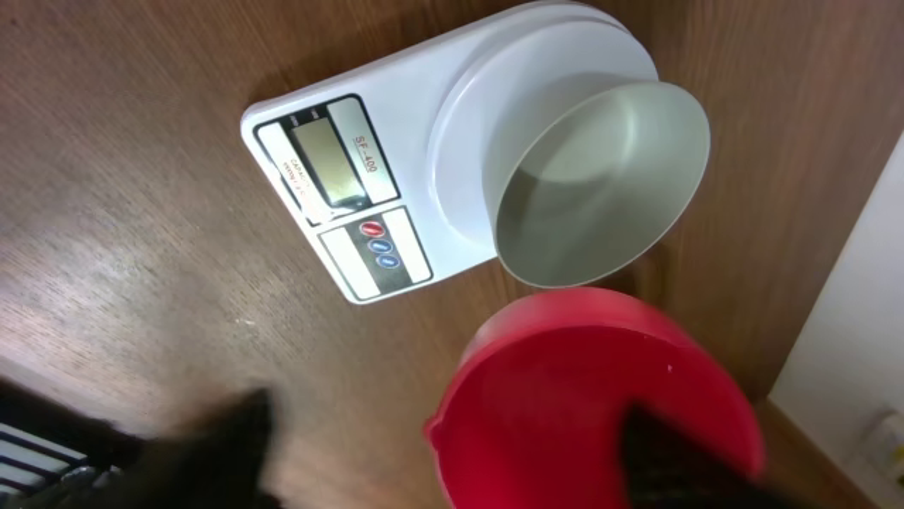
### In tool terms, how much left/right and up/down until the tool tip points at the white scale at (369, 143) (inches)? Reply in plain English.
1.7 inches to the left and 0.8 inches up, roughly.

### The white scale at (369, 143): how far in front of the fingers, along the direction the hand points (inches)? Reply in plain English.
About 6.7 inches.

